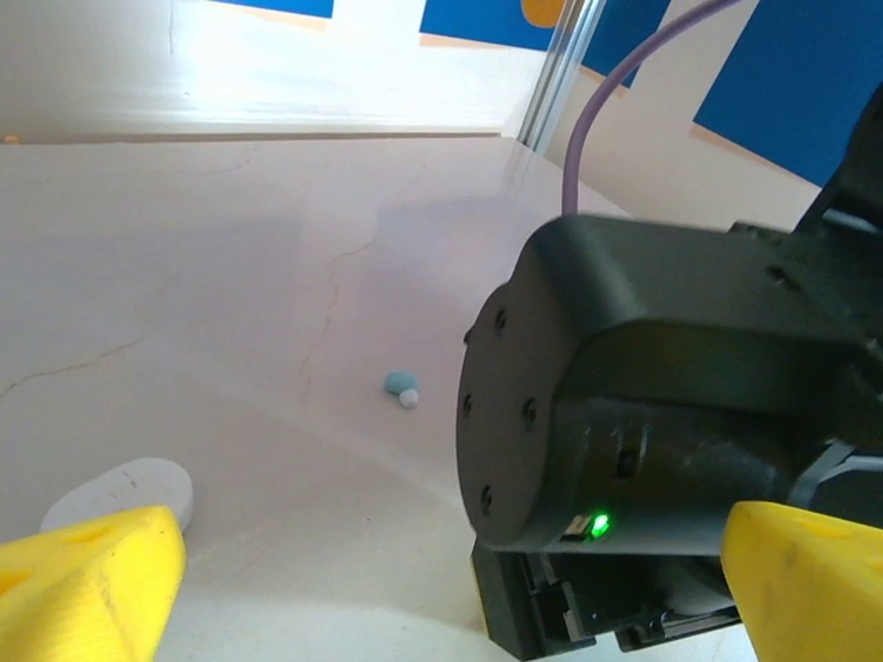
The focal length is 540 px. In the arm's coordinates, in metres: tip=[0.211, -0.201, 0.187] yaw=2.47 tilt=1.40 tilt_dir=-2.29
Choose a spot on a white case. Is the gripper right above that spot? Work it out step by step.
White case: at (123, 491)
Going straight down, the gripper lands: below the image
Error right in the image ≈ -0.106 m
Error up in the image ≈ 0.092 m
Image right, in the arm's axes = (cos(yaw), sin(yaw)) = (cos(2.47), sin(2.47)) = (-0.783, 0.622)
Image up, in the arm's axes = (-sin(yaw), cos(yaw)) = (-0.622, -0.783)
Move = error right × image right + error up × image up = -0.106 × (-0.783, 0.622) + 0.092 × (-0.622, -0.783) = (0.026, -0.138) m
Target = tip + move = (0.211, -0.201) + (0.026, -0.138) = (0.237, -0.339) m
Length of the move = √(0.026² + (-0.138)²) = 0.140 m
Lined up (within 0.02 m)? 0.140 ≥ 0.02, so no
